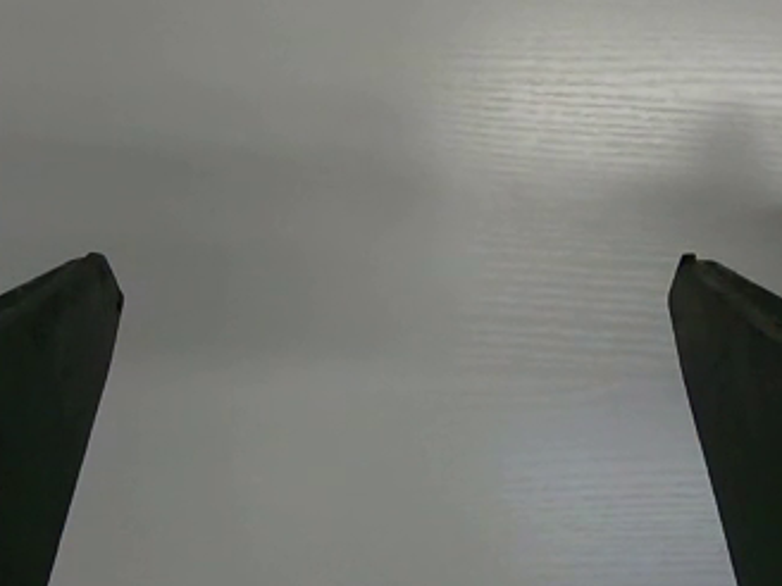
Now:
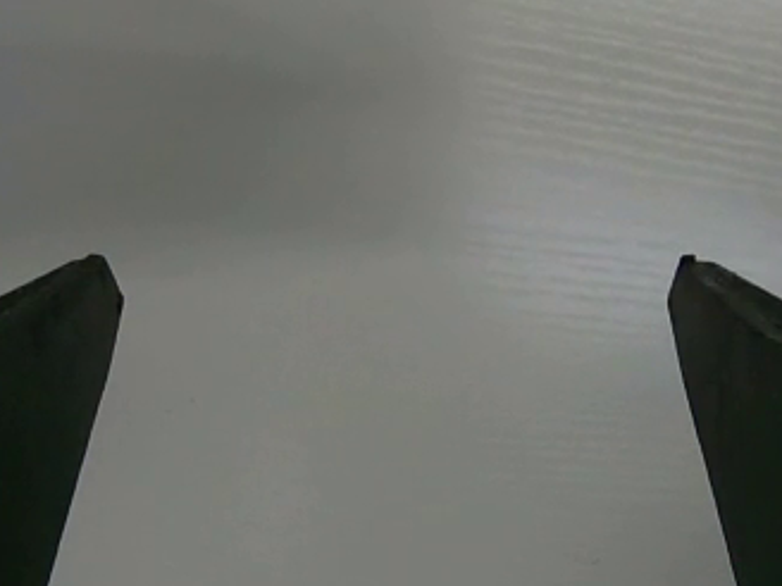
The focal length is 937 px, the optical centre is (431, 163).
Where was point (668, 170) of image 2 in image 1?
[335, 353]
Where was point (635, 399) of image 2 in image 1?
[356, 553]
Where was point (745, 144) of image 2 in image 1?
[391, 325]
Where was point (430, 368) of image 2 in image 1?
[176, 540]
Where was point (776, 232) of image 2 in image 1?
[436, 394]
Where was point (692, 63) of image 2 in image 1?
[332, 268]
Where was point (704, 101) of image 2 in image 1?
[349, 296]
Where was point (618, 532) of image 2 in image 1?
out of view
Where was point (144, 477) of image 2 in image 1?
out of view
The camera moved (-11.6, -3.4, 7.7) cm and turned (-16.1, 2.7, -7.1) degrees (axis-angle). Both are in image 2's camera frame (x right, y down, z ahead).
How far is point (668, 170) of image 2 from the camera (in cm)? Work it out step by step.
Same point in image 1: (335, 353)
Lens distortion: small
Without the rotation = (335, 353) rotated by (16.1, -2.7, 7.1) degrees = (285, 72)
Shift in x = 285 - 668 = -383 px
Pixels from centre = 285 - 431 = -146 px
Depth = (focal length * move right - pixels from centre * move ahead) / shift = (937 * (-11.6) - (-146) * 7.7) / (-383) = (-10869.2 - (-1124.2)) / (-383) = -9745 / (-383) = 25.4 cm
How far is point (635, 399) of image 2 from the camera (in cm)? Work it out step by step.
Same point in image 1: (356, 553)
Lens distortion: small
Without the rotation = (356, 553) rotated by (16.1, -2.7, 7.1) degrees = (289, 258)
Shift in x = 289 - 635 = -346 px
Pixels from centre = 289 - 431 = -142 px
Depth = (focal length * move right - pixels from centre * move ahead) / shift = (937 * (-11.6) - (-142) * 7.7) / (-346) = (-10869.2 - (-1093.4)) / (-346) = -9775.8 / (-346) = 28.3 cm
